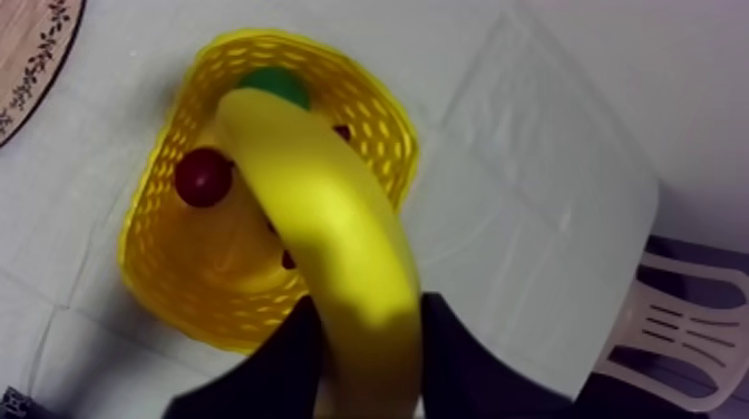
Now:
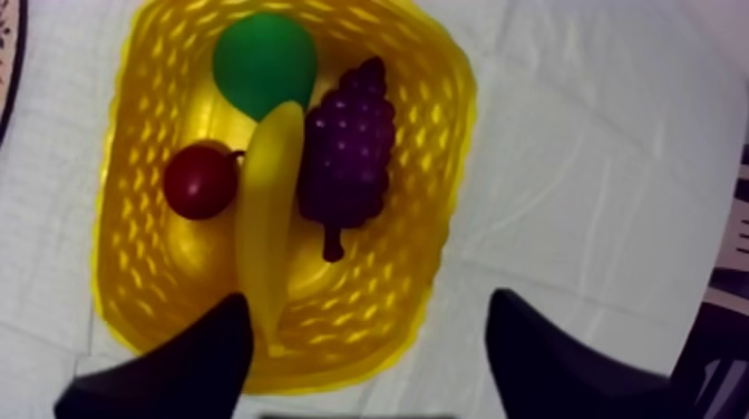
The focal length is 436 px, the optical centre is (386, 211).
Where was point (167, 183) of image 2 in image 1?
[177, 175]
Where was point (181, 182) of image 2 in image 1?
[191, 175]
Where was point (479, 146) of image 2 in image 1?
[414, 198]
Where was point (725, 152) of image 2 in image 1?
[628, 235]
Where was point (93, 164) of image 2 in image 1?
[113, 149]
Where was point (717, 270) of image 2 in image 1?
[621, 345]
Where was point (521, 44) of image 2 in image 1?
[462, 124]
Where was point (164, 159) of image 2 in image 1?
[178, 158]
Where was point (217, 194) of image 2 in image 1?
[214, 195]
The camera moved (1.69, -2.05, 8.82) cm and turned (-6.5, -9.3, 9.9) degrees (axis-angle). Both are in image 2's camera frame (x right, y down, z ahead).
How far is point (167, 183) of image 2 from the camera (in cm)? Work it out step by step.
Match in image 1: (177, 175)
Lens distortion: too large to triangulate
Estimated depth ≈ 23.6 cm
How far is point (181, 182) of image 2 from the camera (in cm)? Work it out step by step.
Match in image 1: (191, 175)
Lens distortion: too large to triangulate
Estimated depth ≈ 23.5 cm
